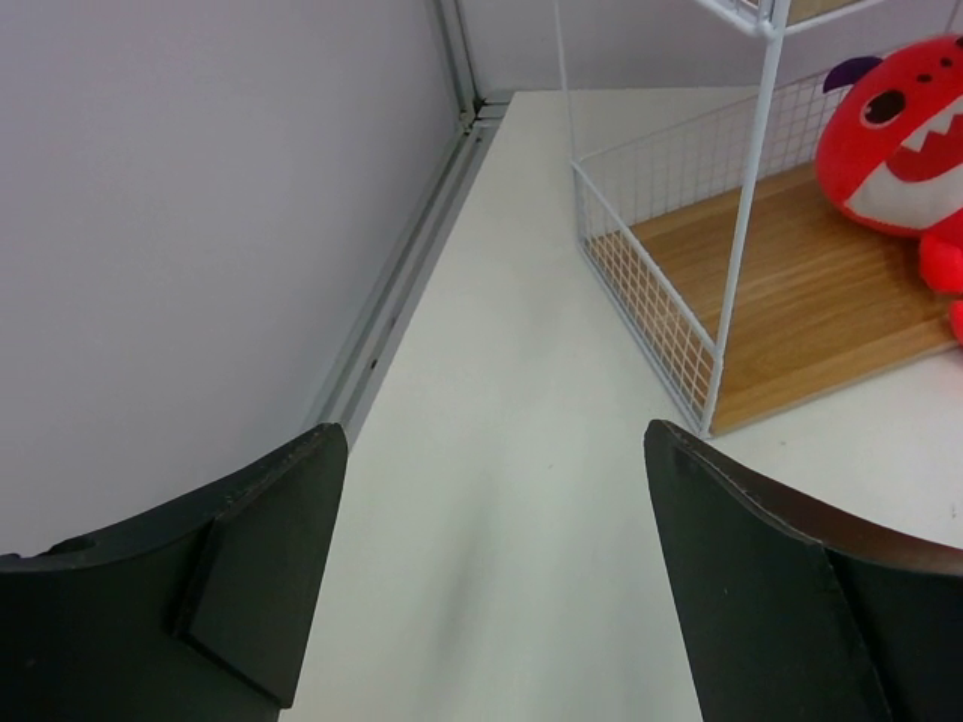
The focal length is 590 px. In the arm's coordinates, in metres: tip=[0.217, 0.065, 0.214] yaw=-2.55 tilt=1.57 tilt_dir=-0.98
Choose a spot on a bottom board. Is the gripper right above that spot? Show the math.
Bottom board: at (837, 309)
Where the gripper would land: (565, 649)
Gap right in the picture ≈ 0.193 m
Gap up in the picture ≈ 0.192 m
Picture right, in the arm's axes = (cos(yaw), sin(yaw)) = (cos(-2.55), sin(-2.55)) = (-0.830, -0.558)
Picture up, in the arm's axes = (-sin(yaw), cos(yaw)) = (0.558, -0.830)
Move = gap right * picture right + gap up * picture up = 0.193 * (-0.830, -0.558) + 0.192 * (0.558, -0.830) = (-0.053, -0.267) m
Goal = tip + move = (0.217, 0.065) + (-0.053, -0.267) = (0.164, -0.202) m
Length of the move = sqrt((-0.053)^2 + (-0.267)^2) = 0.272 m
Lined up (within 0.02 m)? 0.272 >= 0.02, so no
